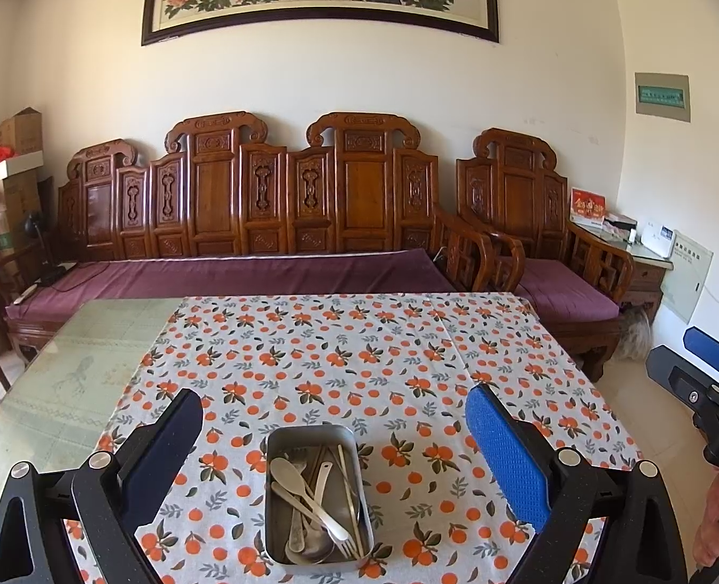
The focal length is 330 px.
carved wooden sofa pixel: (250, 234)
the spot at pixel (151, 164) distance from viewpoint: 1323mm.
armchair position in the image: (549, 255)
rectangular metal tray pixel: (277, 474)
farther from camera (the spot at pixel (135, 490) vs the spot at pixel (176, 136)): The spot at pixel (176, 136).
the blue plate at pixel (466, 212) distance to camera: No blue plate in this image.
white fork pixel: (343, 539)
